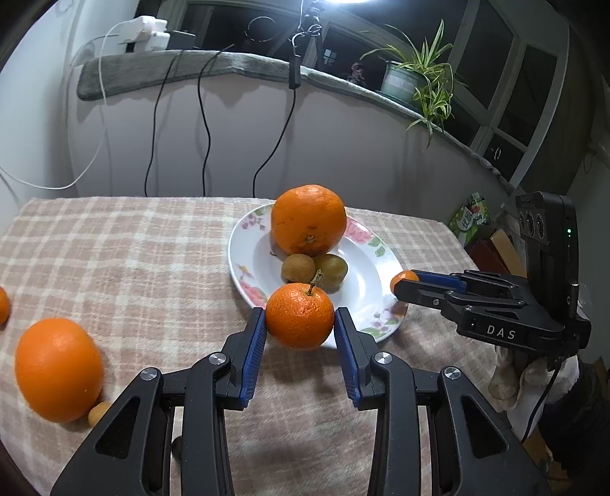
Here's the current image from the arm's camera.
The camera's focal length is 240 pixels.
- If a plate must go to the right of both the potted plant located at x=420, y=81 and the big orange located at x=308, y=216 in the image, which one must it go beside, the potted plant located at x=420, y=81 or the big orange located at x=308, y=216?
- the potted plant
- After a quarter turn counterclockwise, is the big orange located at x=308, y=216 below or above the potted plant located at x=420, y=81?
- below
- If you cropped rows off the bottom of the photo one at a time, which of the big orange located at x=308, y=216 or the potted plant located at x=420, y=81 would disappear first?
- the big orange
- Using top-left origin pixel coordinates, which of the big orange located at x=308, y=216 or the potted plant located at x=420, y=81 has the maximum vertical coordinate?
- the big orange
